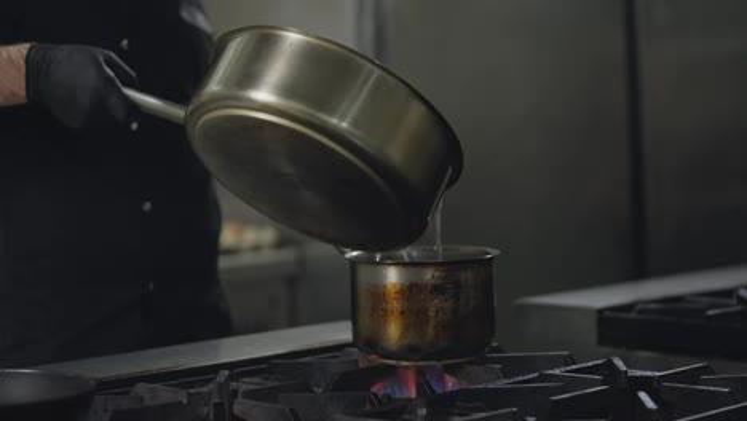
Operator: Is the large saucepan @ (x=320, y=139) out past 3.1 feet from the camera?
[A] No [B] Yes
Robot: B
Operator: Range to the black glove @ (x=79, y=85)?
[A] 1.7 feet [B] 6.0 feet [C] 0.9 feet [D] 3.2 feet
Robot: B
Operator: In the actual world, the large saucepan @ (x=320, y=139) is how far from the black glove @ (x=79, y=85)?
[A] 1.5 feet [B] 0.9 feet
Robot: A
Operator: How far away from the viewer does the pot rim @ (x=425, y=255) sit?
[A] 18.4 feet [B] 5.5 feet [C] 10.1 feet
Robot: B
Operator: Depth reading at pixel (x=221, y=136)?
[A] 2.6 feet [B] 1.3 feet [C] 10.3 feet [D] 5.2 feet
Robot: D
